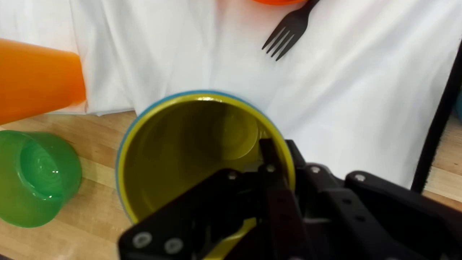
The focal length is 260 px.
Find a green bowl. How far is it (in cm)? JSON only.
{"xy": [39, 181], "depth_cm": 35.4}
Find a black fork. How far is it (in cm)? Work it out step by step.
Pixel: (292, 30)
Edge pixels: (283, 18), (302, 34)
Apparent size = sqrt((302 - 283)^2 + (34 - 18)^2) = 25 px
Actual size ≈ 2.6 cm
Depth = focal length * actual size / apparent size = 260 * 2.6 / 25 = 27.0 cm
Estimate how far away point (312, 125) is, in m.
0.29
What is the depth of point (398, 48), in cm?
25.8
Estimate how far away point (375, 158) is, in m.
0.28
